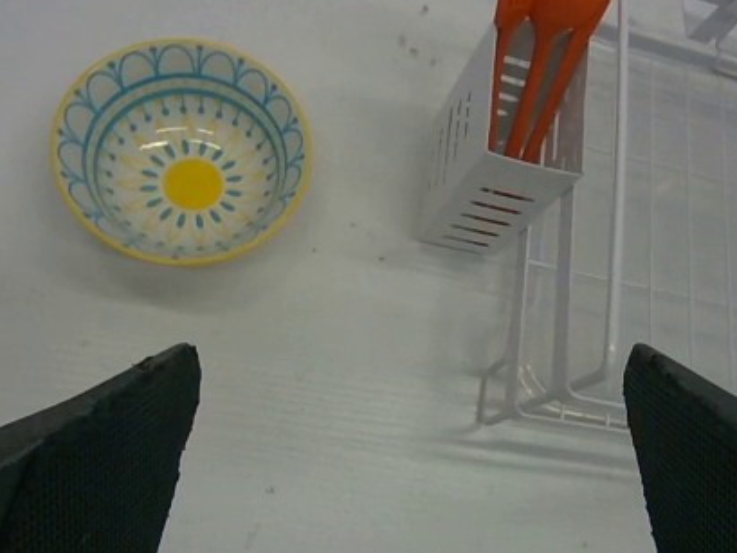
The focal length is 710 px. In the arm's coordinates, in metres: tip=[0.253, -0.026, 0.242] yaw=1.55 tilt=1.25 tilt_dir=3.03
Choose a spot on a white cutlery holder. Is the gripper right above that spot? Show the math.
White cutlery holder: at (500, 164)
Spot straight below the gripper: (299, 493)
Gap right in the image ≈ 0.066 m
Gap up in the image ≈ 0.131 m
Image right, in the arm's axes = (cos(yaw), sin(yaw)) = (cos(1.55), sin(1.55)) = (0.021, 1.000)
Image up, in the arm's axes = (-sin(yaw), cos(yaw)) = (-1.000, 0.021)
Move = gap right × image right + gap up × image up = 0.066 × (0.021, 1.000) + 0.131 × (-1.000, 0.021) = (-0.130, 0.069) m
Goal = tip + move = (0.253, -0.026) + (-0.130, 0.069) = (0.123, 0.043) m
Length of the move = √((-0.130)² + 0.069²) = 0.147 m
Lined up (within 0.02 m)? 0.147 ≥ 0.02, so no
